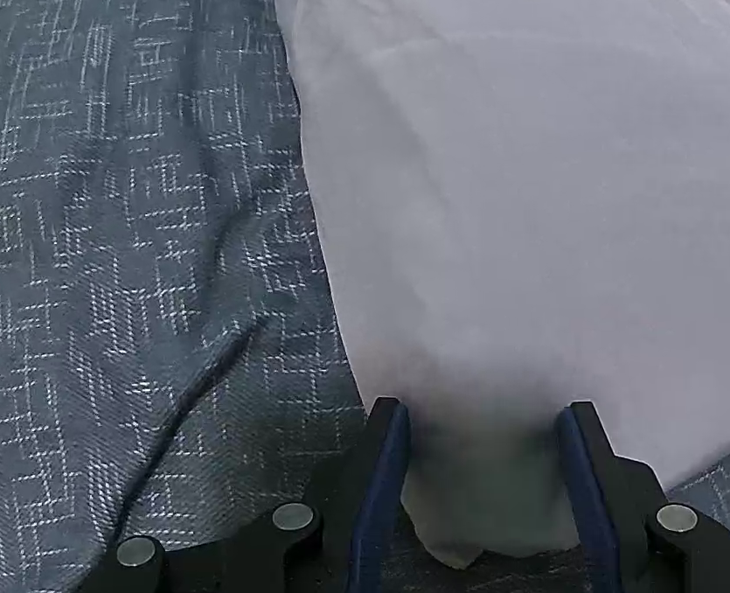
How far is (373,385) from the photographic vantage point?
119 mm

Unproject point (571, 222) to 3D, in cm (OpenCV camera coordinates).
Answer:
(5.0, -1.8, 12.5)

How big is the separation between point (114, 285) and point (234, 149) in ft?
0.18

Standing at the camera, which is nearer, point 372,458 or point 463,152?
point 372,458

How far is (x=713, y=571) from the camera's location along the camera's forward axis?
53mm

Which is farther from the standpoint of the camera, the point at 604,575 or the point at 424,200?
the point at 424,200

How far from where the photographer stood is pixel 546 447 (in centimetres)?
11.1

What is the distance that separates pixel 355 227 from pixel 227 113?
68mm

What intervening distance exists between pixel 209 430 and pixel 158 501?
0.91 inches

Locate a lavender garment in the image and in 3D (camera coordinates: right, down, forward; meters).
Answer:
(532, 94), at (0.043, -0.054, 0.133)

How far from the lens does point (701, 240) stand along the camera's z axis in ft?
0.42

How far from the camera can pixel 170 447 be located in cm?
12.7

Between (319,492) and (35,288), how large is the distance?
0.338ft

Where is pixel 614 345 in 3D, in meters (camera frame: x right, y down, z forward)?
(0.059, 0.012, 0.120)

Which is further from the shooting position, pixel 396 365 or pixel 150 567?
pixel 396 365

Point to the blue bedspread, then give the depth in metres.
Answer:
(26, 164), 0.145 metres

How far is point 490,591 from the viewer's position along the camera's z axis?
0.12m

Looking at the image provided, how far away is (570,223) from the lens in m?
0.12

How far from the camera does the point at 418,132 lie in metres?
0.13
